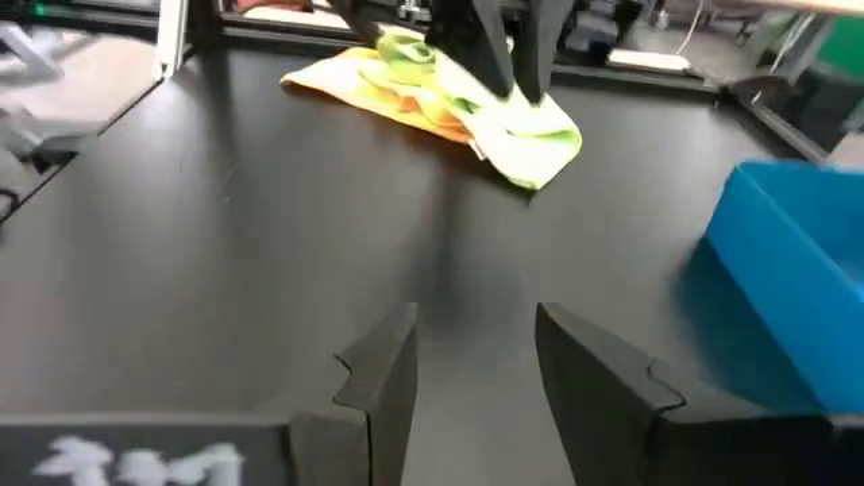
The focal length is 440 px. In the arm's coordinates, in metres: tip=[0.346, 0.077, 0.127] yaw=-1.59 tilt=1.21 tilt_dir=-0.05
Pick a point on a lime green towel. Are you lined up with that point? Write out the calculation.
Lime green towel: at (527, 134)
Where the gripper would land, going straight down: below the image
Offset right in the image ≈ 0.095 m
Offset up in the image ≈ 0.339 m
Image right, in the arm's axes = (cos(yaw), sin(yaw)) = (cos(-1.59), sin(-1.59)) = (-0.019, -1.000)
Image up, in the arm's axes = (-sin(yaw), cos(yaw)) = (1.000, -0.019)
Move = offset right · image right + offset up · image up = 0.095 · (-0.019, -1.000) + 0.339 · (1.000, -0.019) = (0.337, -0.101) m
New position = tip + move = (0.346, 0.077) + (0.337, -0.101) = (0.683, -0.024) m
Length of the move = √(0.337² + (-0.101)²) = 0.352 m
Lined up (within 0.02 m)? 0.352 ≥ 0.02, so no
